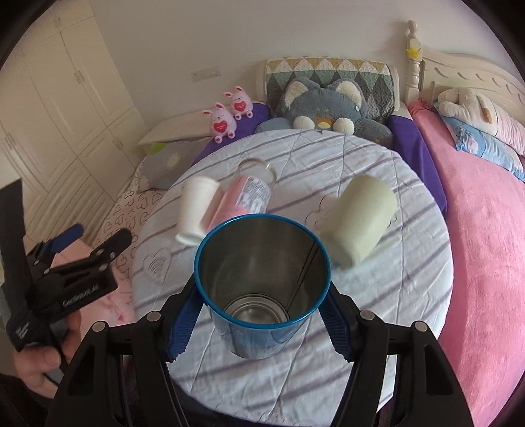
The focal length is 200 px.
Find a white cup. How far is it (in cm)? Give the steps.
Location: (203, 193)
Edge pixels: (180, 242), (208, 177)
Size in pixels = sqrt((208 - 180)^2 + (242 - 177)^2) = 71 px
Real size ≈ 11.0 cm
Depth = focal length * real size / size in pixels = 200 * 11.0 / 71 = 31.0 cm
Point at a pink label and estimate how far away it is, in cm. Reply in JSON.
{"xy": [246, 194], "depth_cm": 27.0}
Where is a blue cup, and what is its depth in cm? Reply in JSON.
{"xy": [261, 269], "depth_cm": 13.9}
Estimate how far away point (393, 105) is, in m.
0.676
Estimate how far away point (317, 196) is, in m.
0.318
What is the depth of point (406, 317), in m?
0.178
